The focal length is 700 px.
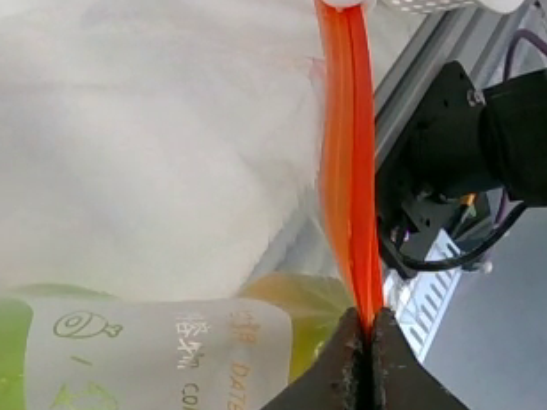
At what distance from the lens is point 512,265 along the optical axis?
58.8 centimetres

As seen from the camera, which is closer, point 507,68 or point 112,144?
point 112,144

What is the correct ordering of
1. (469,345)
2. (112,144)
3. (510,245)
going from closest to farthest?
(112,144) < (469,345) < (510,245)

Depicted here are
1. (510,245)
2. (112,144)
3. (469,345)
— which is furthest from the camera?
(510,245)

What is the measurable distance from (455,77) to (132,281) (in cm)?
33.2

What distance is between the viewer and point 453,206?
1.703ft

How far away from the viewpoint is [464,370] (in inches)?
20.31

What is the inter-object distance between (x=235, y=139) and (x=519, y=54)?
14.95 inches

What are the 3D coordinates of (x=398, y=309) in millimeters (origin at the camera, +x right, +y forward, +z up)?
(87, 474, -73)

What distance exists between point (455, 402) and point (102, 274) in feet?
0.896

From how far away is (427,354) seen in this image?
0.489m

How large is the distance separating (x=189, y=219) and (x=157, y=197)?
0.070 ft

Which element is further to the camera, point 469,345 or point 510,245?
point 510,245

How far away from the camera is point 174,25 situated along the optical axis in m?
0.397

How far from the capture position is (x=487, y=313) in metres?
0.549

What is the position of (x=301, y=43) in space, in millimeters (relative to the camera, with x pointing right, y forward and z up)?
(19, 460, 105)

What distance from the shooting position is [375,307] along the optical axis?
5.49 inches

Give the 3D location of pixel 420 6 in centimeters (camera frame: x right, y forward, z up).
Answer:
(10.8, 50.6, 14.6)

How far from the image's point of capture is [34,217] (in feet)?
1.074

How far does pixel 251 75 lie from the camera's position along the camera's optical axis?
427mm

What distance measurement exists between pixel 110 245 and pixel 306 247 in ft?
0.427

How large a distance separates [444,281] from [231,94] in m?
0.222
